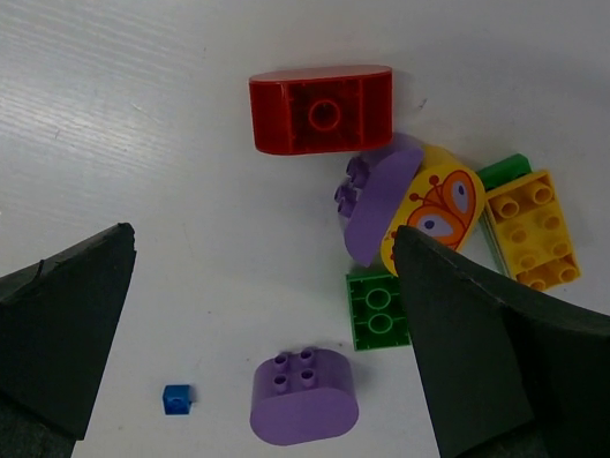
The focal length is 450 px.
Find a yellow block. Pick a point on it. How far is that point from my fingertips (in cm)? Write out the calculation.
Where the fingertips would meet: pixel (261, 235), depth ≈ 14.9 cm
Yellow block: pixel (444, 199), depth ≈ 21.1 cm
Ahead = object depth - fingertip depth = 21.1 - 14.9 = 6.2 cm
Right of the fingertips ≈ 8.3 cm
Down from the fingertips ≈ -0.9 cm
Straight-line distance = √(ahead² + right² + down²) = √(6.2² + 8.3² + (-0.9)²) = 10.4 cm
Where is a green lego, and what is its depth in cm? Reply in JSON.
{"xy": [511, 169], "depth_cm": 22.9}
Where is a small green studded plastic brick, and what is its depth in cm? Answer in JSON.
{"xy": [375, 302], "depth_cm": 24.4}
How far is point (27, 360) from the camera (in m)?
0.088
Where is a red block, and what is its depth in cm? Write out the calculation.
Position in the image: (316, 111)
Edges: (252, 114), (391, 105)
Apparent size = √((391 - 252)² + (114 - 105)²) = 139 px
Physical size ≈ 6.2 cm
Distance from the camera = focal length · physical size / apparent size = 450 · 6.2 / 139 = 20.1 cm
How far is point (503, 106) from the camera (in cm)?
22.7
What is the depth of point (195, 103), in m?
0.229
